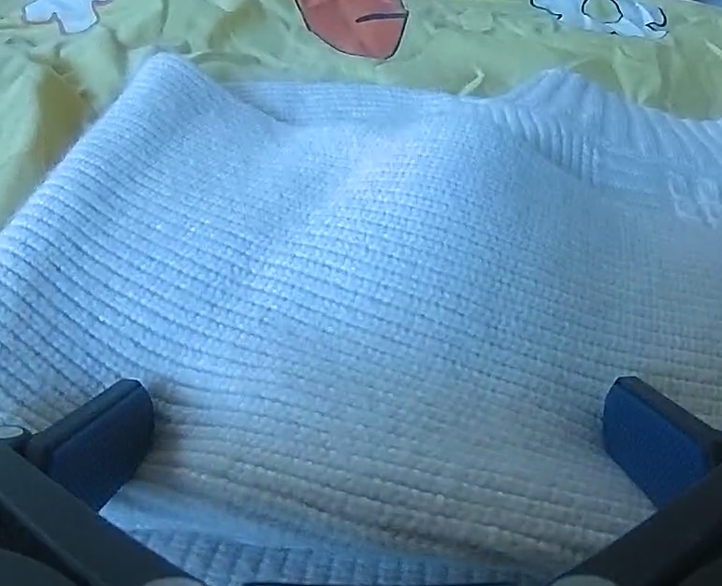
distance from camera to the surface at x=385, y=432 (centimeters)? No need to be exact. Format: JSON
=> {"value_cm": 14}
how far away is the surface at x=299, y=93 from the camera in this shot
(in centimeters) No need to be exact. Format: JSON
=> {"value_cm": 28}
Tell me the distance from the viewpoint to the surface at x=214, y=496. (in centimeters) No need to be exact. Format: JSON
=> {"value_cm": 13}
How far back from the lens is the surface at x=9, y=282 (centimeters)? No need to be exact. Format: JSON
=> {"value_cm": 16}
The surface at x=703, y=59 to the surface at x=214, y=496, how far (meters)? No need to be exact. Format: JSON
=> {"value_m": 0.38}
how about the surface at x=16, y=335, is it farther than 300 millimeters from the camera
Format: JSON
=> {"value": false}
